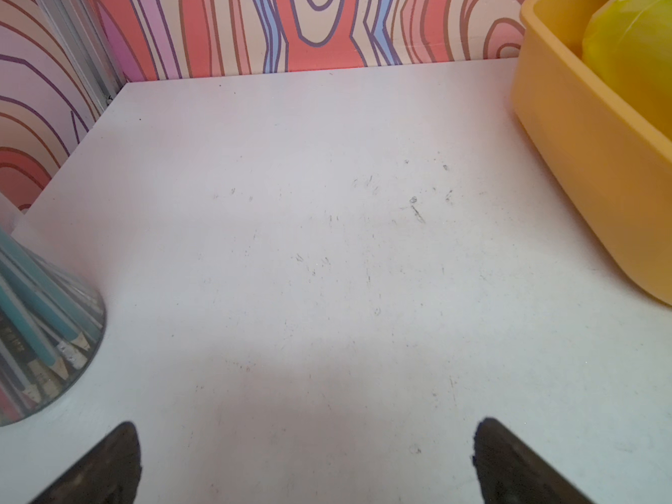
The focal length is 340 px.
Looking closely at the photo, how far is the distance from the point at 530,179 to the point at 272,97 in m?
0.240

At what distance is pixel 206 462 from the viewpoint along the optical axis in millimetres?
146

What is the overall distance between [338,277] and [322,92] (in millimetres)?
213

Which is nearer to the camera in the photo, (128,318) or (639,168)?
(639,168)

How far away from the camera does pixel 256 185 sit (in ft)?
0.842

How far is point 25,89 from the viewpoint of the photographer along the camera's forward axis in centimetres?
29.2

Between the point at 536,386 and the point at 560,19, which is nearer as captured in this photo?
the point at 536,386

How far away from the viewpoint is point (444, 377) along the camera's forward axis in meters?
0.170

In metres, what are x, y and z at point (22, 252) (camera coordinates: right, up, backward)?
(-0.141, 0.000, -0.138)

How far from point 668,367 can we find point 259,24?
423mm

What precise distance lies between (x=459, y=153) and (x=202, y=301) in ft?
0.707

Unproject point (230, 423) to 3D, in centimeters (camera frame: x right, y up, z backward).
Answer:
(-5.0, -7.6, -15.6)

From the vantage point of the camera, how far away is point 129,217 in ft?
0.786

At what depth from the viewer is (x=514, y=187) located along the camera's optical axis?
248 mm

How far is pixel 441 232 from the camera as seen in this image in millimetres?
226

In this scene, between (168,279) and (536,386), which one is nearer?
(536,386)

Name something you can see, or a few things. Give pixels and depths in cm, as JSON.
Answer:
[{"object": "box wall", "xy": [592, 190], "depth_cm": 20.4}]

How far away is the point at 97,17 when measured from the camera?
1.156 ft
